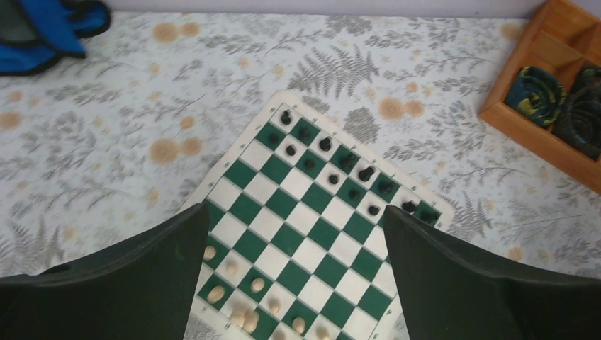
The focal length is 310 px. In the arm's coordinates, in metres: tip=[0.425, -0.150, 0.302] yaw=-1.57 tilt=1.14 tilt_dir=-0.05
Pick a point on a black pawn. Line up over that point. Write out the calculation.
Black pawn: pixel (326, 142)
Where the gripper would land: (277, 239)
Error right in the picture ~ 0.070 m
Error up in the picture ~ 0.145 m
Picture right, in the arm's axes = (cos(yaw), sin(yaw)) = (cos(-1.57), sin(-1.57)) = (0.001, -1.000)
Picture up, in the arm's axes = (-sin(yaw), cos(yaw)) = (1.000, 0.001)
Move = error right * picture right + error up * picture up = 0.070 * (0.001, -1.000) + 0.145 * (1.000, 0.001) = (0.145, -0.070) m
New position = tip + move = (0.425, -0.150) + (0.145, -0.070) = (0.570, -0.220) m
Length of the move = sqrt(0.145**2 + (-0.070)**2) = 0.161 m
Lined up before the move (within 0.02 m)? 0.161 >= 0.02, so no
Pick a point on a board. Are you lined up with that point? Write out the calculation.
Board: pixel (297, 233)
Where the gripper would land: (277, 239)
Error right in the picture ~ 0.027 m
Error up in the picture ~ 0.009 m
Picture right, in the arm's axes = (cos(yaw), sin(yaw)) = (cos(-1.57), sin(-1.57)) = (0.001, -1.000)
Picture up, in the arm's axes = (-sin(yaw), cos(yaw)) = (1.000, 0.001)
Move = error right * picture right + error up * picture up = 0.027 * (0.001, -1.000) + 0.009 * (1.000, 0.001) = (0.009, -0.027) m
New position = tip + move = (0.425, -0.150) + (0.009, -0.027) = (0.434, -0.177) m
Length of the move = sqrt(0.009**2 + (-0.027)**2) = 0.028 m
Lined up (within 0.02 m)? 0.028 >= 0.02, so no
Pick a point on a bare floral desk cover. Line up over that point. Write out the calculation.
Bare floral desk cover: pixel (120, 124)
Where the gripper would land: (277, 239)
Error right in the picture ~ -0.237 m
Error up in the picture ~ 0.164 m
Picture right, in the arm's axes = (cos(yaw), sin(yaw)) = (cos(-1.57), sin(-1.57)) = (0.001, -1.000)
Picture up, in the arm's axes = (-sin(yaw), cos(yaw)) = (1.000, 0.001)
Move = error right * picture right + error up * picture up = -0.237 * (0.001, -1.000) + 0.164 * (1.000, 0.001) = (0.164, 0.237) m
New position = tip + move = (0.425, -0.150) + (0.164, 0.237) = (0.589, 0.087) m
Length of the move = sqrt(0.164**2 + 0.237**2) = 0.288 m
Lined up before the move (within 0.02 m)? 0.288 >= 0.02, so no
